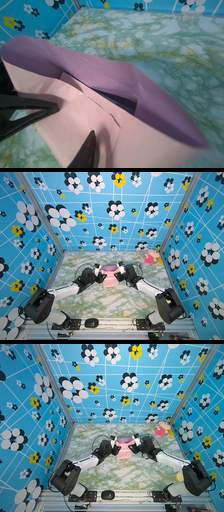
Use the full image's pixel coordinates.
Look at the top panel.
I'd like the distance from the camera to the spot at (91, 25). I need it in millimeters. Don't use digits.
Four hundred forty-six millimetres

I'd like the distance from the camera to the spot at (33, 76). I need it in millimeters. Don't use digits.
One hundred nine millimetres

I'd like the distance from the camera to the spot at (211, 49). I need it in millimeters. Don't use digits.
Two hundred twenty-eight millimetres

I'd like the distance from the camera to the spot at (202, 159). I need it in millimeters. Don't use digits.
One hundred fifty-eight millimetres

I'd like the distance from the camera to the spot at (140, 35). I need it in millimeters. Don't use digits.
Three hundred twenty millimetres

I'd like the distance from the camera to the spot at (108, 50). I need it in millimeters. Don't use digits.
Three hundred thirty-five millimetres

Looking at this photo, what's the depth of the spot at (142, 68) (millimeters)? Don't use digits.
Two hundred sixty-three millimetres

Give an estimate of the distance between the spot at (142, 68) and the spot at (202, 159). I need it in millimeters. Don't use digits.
Two hundred one millimetres

